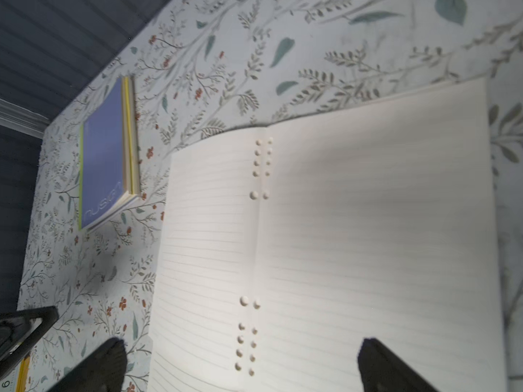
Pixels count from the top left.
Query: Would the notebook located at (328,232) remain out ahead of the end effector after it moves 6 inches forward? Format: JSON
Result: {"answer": false}
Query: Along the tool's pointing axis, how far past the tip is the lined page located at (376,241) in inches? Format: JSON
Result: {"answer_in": 3}
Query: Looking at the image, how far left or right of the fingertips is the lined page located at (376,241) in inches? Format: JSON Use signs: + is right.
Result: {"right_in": 3}
